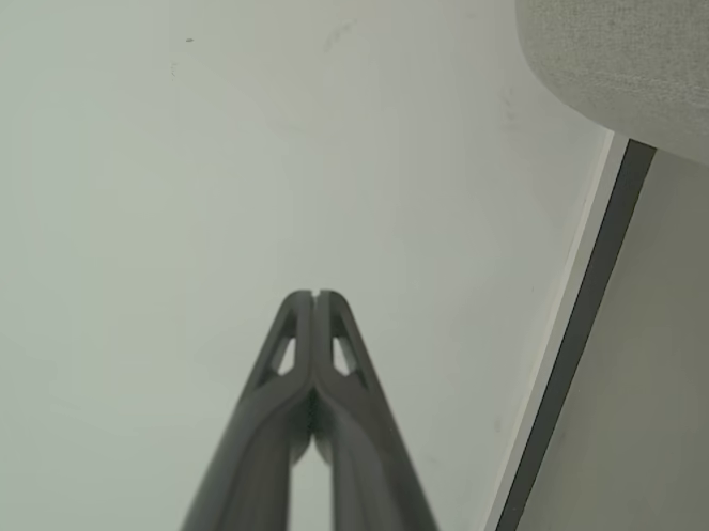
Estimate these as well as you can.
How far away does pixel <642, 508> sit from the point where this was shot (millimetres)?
Close to 691 millimetres.
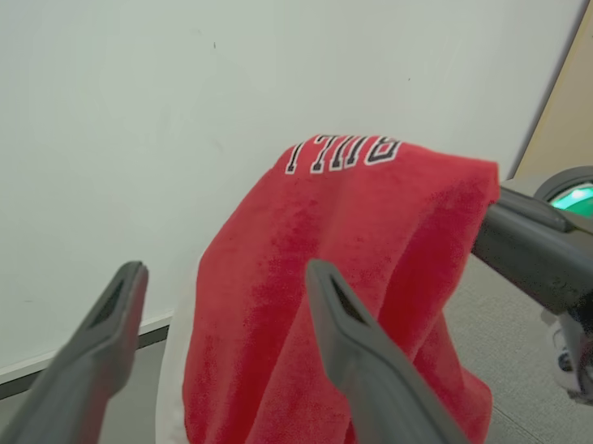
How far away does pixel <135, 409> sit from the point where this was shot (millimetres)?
Close to 685 millimetres.
